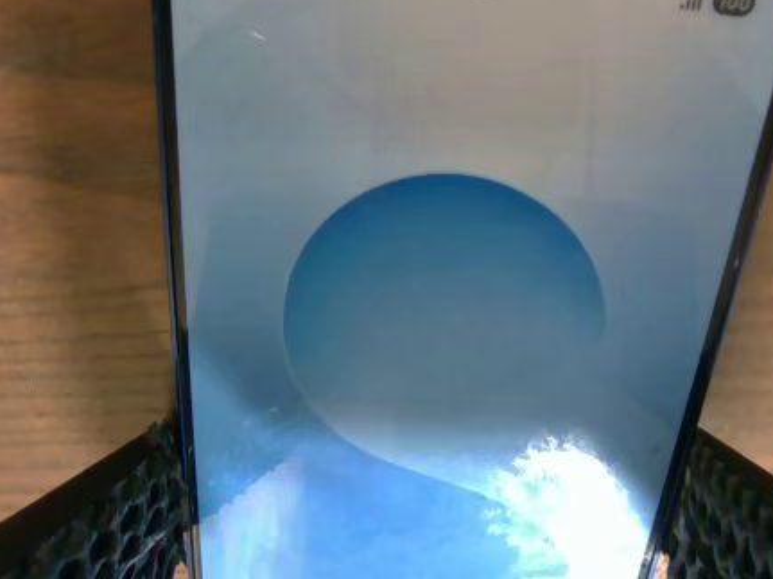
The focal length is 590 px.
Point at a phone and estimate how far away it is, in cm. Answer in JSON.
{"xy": [472, 112], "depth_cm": 6.7}
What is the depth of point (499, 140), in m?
0.068
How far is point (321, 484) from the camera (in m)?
0.085
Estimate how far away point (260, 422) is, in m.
0.082
